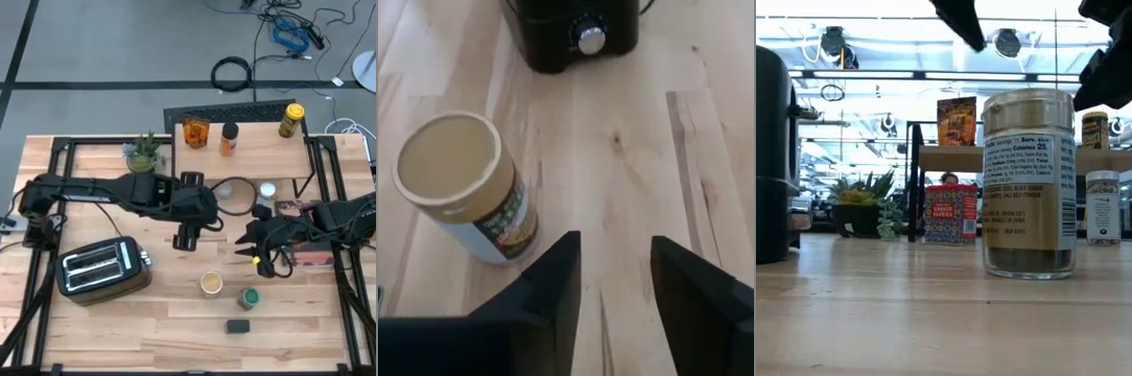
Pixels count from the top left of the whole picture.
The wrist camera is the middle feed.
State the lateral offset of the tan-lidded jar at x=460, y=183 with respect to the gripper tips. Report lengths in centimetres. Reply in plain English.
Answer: The lateral offset of the tan-lidded jar at x=460, y=183 from the gripper fingertips is 7.6 cm to the left.
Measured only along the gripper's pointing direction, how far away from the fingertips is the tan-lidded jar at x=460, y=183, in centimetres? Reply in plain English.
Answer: In the gripper's forward direction, the gap from the tips to the tan-lidded jar at x=460, y=183 measures 6.8 cm.
